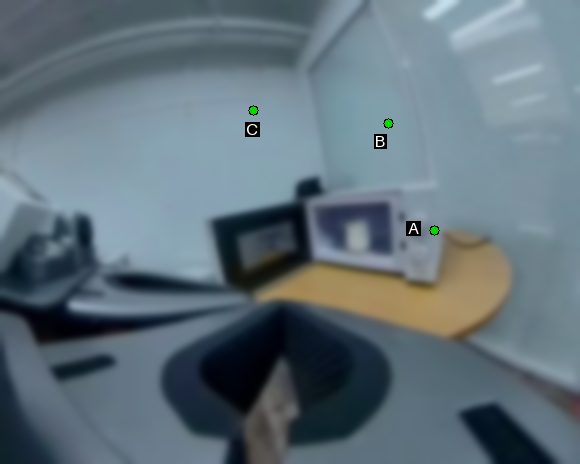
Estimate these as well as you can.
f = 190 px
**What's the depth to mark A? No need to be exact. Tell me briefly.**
Estimated at 40cm.

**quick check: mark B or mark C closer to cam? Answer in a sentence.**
It's mark B.

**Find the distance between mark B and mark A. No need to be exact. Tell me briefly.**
Straight line: 110cm.

